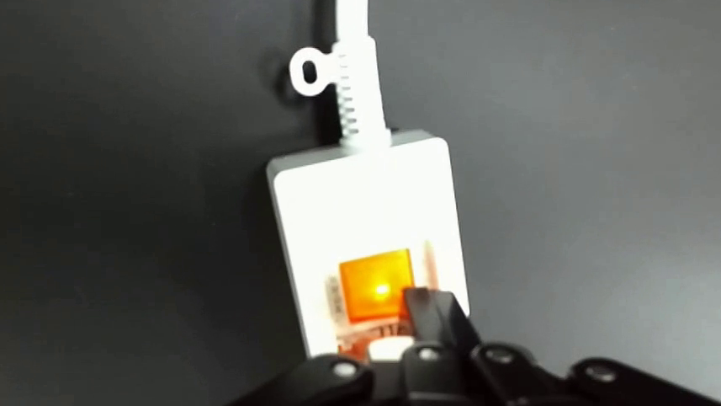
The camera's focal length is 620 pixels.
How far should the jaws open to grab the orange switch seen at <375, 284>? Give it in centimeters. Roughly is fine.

Roughly 2 cm.

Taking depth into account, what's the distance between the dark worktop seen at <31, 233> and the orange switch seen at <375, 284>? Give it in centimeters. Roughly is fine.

Roughly 11 cm.

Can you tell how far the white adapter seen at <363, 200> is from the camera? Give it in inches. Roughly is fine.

Roughly 7 in.

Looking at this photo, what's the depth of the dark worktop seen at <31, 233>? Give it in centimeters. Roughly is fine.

Roughly 19 cm.

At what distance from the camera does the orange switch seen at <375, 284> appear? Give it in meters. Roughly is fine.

Roughly 0.18 m.

